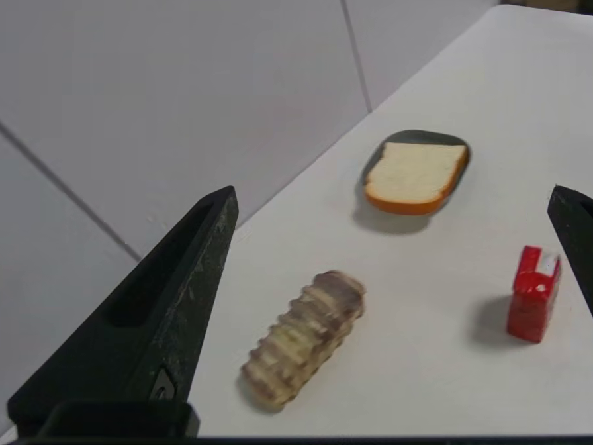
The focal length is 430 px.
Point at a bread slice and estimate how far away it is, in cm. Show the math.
Location: (409, 182)
Edge pixels: (367, 177), (455, 180)
Size in the image = sqrt((455 - 367)**2 + (180 - 177)**2) = 88 px
Physical size ~ 10.9 cm
Depth = focal length * physical size / size in the image = 430 * 10.9 / 88 = 53.3 cm
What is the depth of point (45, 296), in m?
0.444
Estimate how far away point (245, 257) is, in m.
0.560
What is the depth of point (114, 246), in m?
0.476
